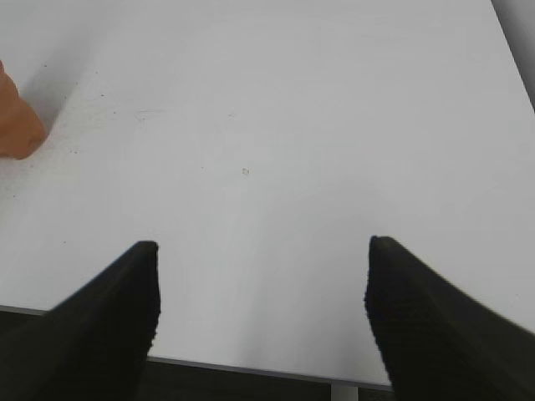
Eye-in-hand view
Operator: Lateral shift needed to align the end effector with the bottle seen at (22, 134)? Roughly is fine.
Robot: left by 23 cm
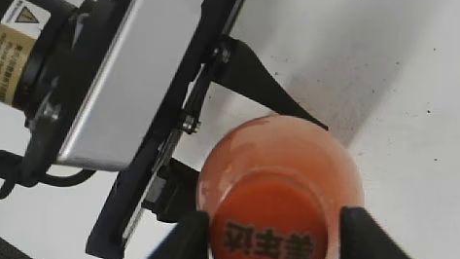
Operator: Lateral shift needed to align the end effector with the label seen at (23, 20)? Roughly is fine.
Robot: left by 10 cm
